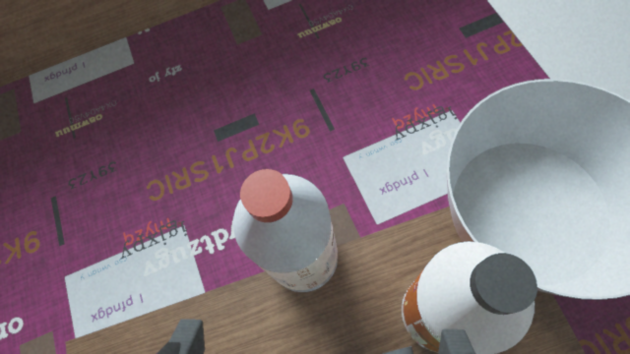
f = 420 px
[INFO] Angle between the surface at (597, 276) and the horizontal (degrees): 75 degrees
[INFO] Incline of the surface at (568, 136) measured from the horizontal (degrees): 76 degrees
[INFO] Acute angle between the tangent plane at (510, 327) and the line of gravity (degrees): 29 degrees
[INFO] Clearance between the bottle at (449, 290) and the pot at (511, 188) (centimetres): 0.7 centimeters
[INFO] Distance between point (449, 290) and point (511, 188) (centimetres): 21.9 centimeters
